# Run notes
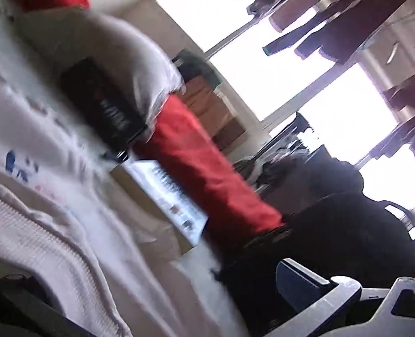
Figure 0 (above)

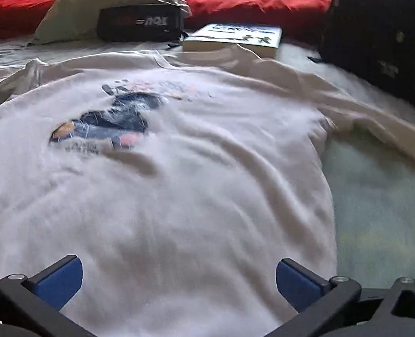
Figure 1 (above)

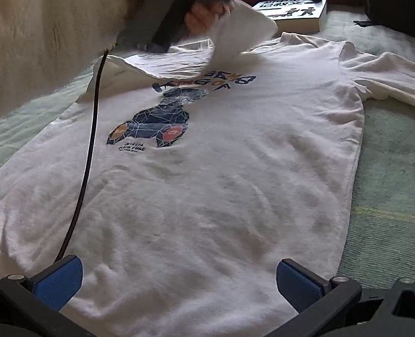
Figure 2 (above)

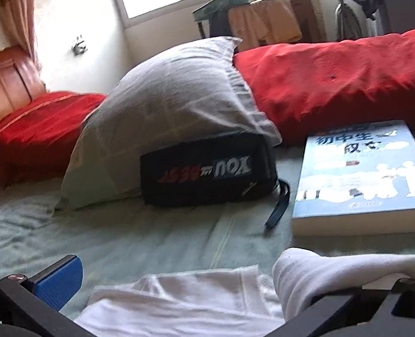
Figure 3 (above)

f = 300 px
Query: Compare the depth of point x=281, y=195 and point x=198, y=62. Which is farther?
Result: point x=198, y=62
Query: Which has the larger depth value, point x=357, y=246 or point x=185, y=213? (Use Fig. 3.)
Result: point x=185, y=213
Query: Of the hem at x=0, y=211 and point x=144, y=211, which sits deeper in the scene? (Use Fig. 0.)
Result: point x=144, y=211
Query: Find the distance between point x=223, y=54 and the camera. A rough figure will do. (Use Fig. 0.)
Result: 249 centimetres
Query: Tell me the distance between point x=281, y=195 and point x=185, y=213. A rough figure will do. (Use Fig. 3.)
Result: 14 centimetres
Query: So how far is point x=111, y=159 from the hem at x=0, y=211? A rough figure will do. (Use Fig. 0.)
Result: 44 centimetres
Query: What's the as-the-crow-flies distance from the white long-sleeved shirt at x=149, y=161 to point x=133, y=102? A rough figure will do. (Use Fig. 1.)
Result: 9 centimetres
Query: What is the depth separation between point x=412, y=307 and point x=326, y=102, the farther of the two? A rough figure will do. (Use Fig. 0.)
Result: 244 centimetres
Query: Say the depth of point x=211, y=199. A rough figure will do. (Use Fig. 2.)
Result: 23 centimetres
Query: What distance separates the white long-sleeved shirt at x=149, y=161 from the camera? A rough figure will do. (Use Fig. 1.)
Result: 21 centimetres
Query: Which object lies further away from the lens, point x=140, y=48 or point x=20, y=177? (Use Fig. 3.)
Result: point x=140, y=48
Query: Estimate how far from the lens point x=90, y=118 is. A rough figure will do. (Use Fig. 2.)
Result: 39 centimetres
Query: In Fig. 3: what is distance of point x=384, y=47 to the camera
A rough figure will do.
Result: 61 centimetres
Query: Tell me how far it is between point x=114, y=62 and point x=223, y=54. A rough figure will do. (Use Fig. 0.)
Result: 203 centimetres
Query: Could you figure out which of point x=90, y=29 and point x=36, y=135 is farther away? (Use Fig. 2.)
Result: point x=36, y=135
